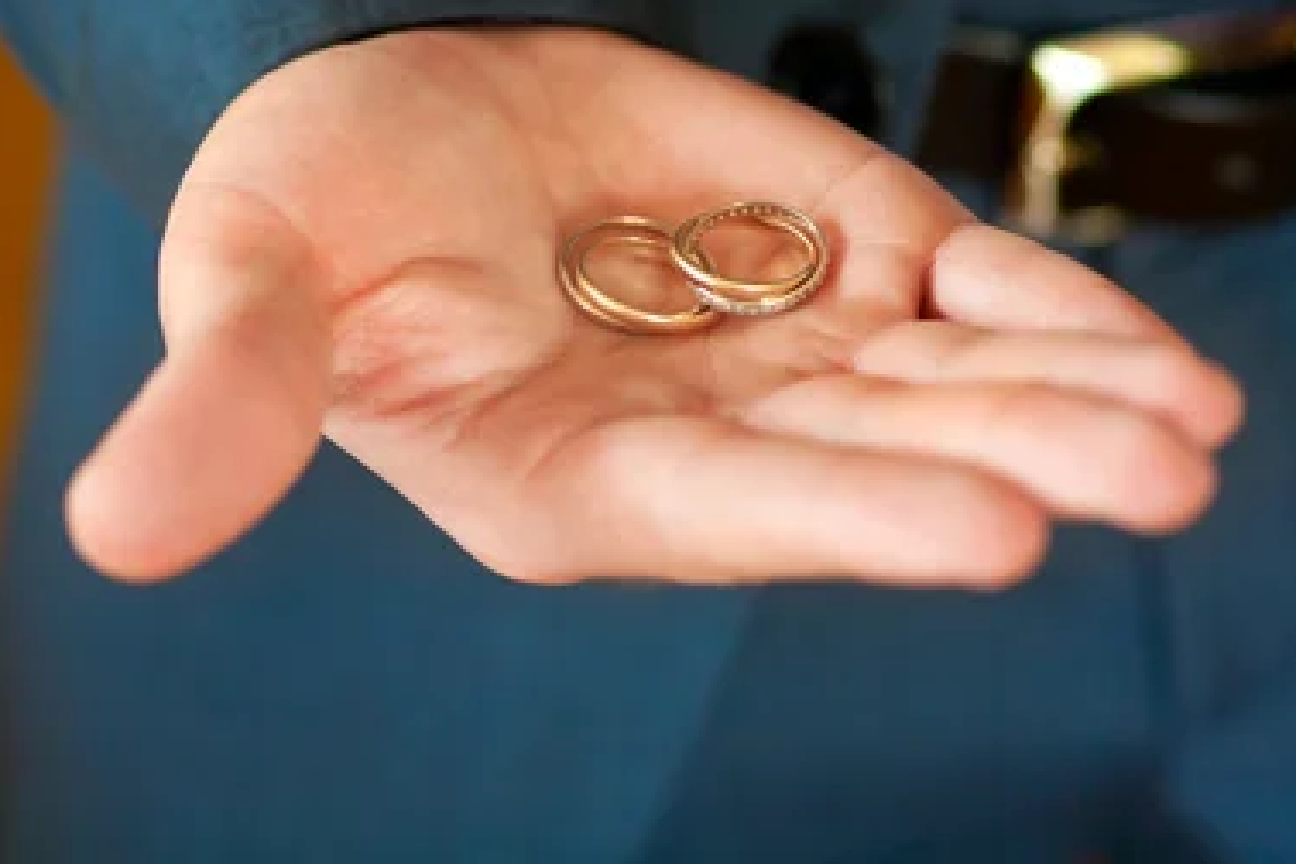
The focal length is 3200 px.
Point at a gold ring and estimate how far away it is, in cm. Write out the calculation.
Location: (612, 303)
Opposite edges: (570, 238), (690, 330)
Size in the image = sqrt((690 - 570)**2 + (330 - 238)**2) = 151 px
Actual size ~ 2.0 cm
Depth = focal length * actual size / size in the image = 3200 * 2.0 / 151 = 42.4 cm
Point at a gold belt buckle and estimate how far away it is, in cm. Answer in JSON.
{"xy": [1129, 73], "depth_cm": 54.5}
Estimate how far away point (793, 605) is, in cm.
57.4
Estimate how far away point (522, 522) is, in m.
0.407
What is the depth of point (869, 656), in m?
0.580
